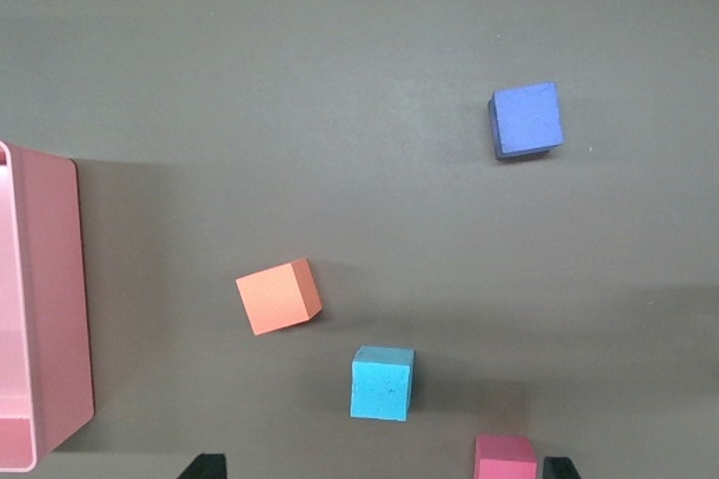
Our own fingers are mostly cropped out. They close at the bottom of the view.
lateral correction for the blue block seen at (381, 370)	left
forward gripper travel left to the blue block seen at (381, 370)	0.37 metres
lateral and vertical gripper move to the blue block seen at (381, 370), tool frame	0.03 metres left, 0.07 metres down
